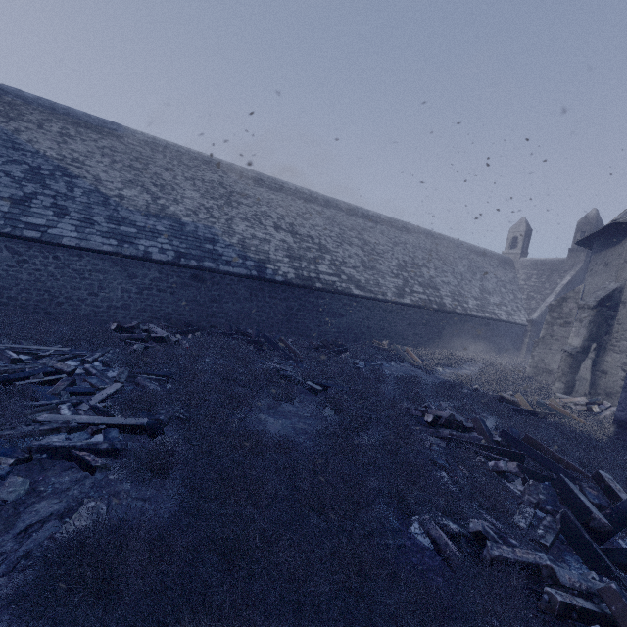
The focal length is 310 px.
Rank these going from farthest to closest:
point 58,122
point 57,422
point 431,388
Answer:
point 58,122 > point 431,388 > point 57,422

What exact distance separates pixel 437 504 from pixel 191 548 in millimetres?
3163

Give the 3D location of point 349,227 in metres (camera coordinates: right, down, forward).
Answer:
(2.34, -5.60, 20.48)

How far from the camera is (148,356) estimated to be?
7.91m

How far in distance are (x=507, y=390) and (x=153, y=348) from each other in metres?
12.0

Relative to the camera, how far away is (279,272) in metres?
14.2

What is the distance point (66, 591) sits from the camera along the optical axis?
248 centimetres

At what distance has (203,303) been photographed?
1278 centimetres

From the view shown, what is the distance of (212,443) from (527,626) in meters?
4.11

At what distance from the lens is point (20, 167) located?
11398mm

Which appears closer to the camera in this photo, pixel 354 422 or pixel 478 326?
pixel 354 422

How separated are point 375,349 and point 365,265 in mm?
5132

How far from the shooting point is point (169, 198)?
13992 millimetres

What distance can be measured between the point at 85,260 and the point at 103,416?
799 cm

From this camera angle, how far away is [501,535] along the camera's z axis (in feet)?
13.6

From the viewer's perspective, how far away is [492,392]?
11406 mm

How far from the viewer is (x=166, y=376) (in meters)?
7.41

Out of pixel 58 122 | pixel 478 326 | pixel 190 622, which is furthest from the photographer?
pixel 478 326

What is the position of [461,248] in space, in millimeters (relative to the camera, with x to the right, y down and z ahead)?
(12827, -5630, 27094)

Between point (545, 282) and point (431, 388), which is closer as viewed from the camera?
point (431, 388)

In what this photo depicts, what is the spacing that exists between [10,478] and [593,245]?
67.9 feet

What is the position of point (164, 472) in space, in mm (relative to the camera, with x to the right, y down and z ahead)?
(-2020, 2152, 4238)

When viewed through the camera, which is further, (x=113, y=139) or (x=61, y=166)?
(x=113, y=139)
